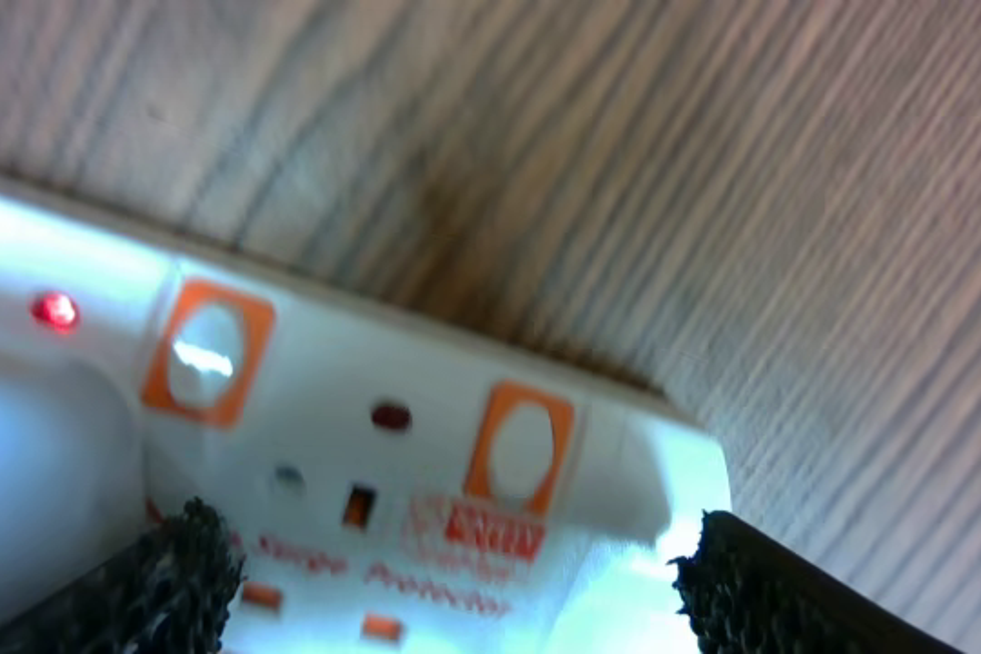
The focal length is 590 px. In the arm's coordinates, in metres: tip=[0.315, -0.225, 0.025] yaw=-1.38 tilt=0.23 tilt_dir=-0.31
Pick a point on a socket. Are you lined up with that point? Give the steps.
Socket: pixel (438, 453)
Where the gripper would land: (465, 516)
Gap right in the image ≈ -0.005 m
Gap up in the image ≈ 0.011 m
Image right, in the arm's axes = (cos(yaw), sin(yaw)) = (cos(-1.38), sin(-1.38)) = (0.190, -0.982)
Image up, in the arm's axes = (-sin(yaw), cos(yaw)) = (0.982, 0.190)
Move = gap right × image right + gap up × image up = -0.005 × (0.190, -0.982) + 0.011 × (0.982, 0.190) = (0.010, 0.007) m
Goal = tip + move = (0.315, -0.225) + (0.010, 0.007) = (0.325, -0.218) m
Distance to move = √(0.010² + 0.007²) = 0.012 m
Lined up (within 0.02 m)? 0.012 < 0.02, so yes
